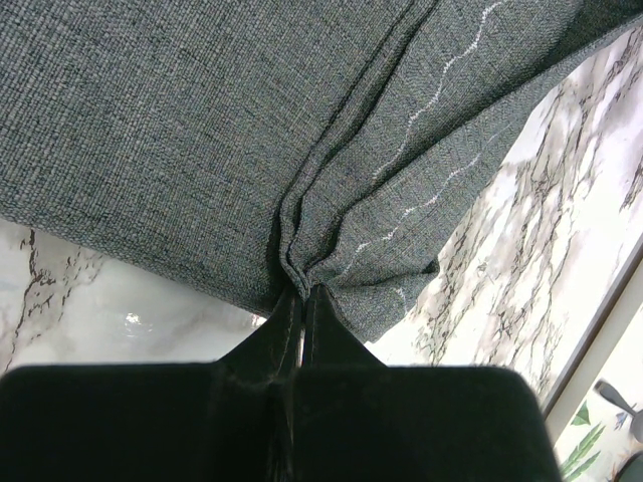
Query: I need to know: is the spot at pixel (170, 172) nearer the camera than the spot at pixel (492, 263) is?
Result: Yes.
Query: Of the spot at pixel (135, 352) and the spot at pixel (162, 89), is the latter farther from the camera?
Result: No.
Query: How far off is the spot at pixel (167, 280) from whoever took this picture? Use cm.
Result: 13.9
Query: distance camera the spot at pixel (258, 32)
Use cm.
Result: 11.9
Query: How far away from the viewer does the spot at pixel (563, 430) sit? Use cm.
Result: 28.9
